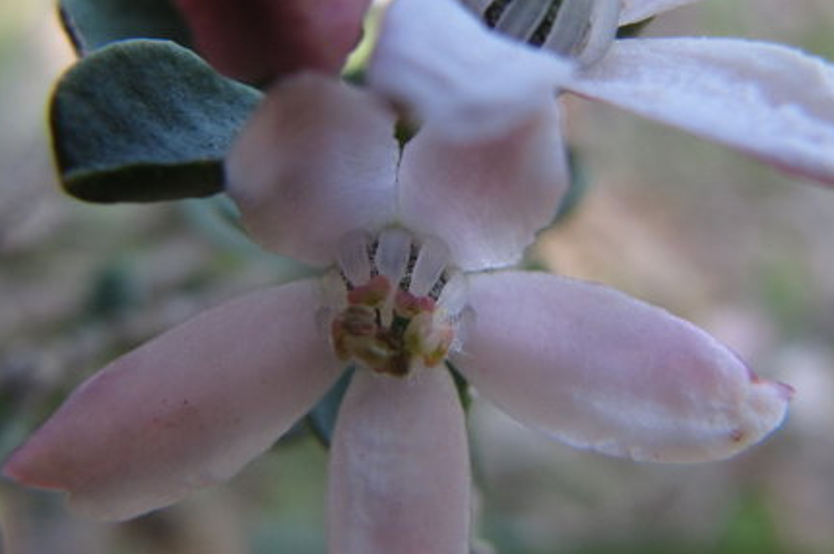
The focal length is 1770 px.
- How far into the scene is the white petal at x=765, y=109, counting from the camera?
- Its depth is about 3.9cm.
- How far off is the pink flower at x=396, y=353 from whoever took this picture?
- The depth is 4.2cm.
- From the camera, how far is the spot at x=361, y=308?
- About 4.2cm from the camera.
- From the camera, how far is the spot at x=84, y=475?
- It's 4.0cm away.
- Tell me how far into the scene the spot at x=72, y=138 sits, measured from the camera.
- 3.9cm or so.
